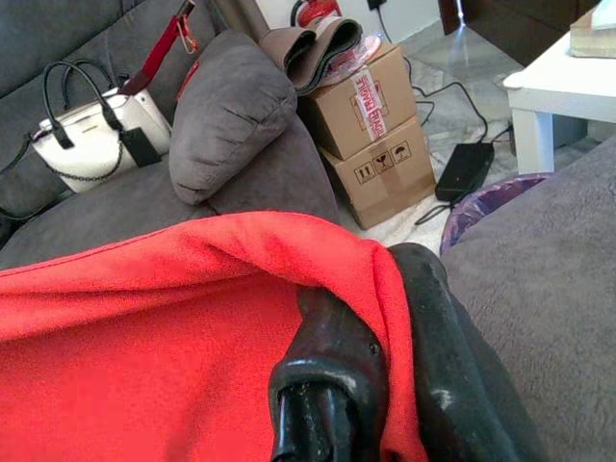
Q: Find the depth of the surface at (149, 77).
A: 0.915 metres
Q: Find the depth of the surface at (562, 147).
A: 0.979 metres
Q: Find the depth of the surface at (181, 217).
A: 0.747 metres
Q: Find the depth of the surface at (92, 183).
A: 0.984 metres
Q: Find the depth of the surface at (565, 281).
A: 0.207 metres
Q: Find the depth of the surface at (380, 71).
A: 0.875 metres
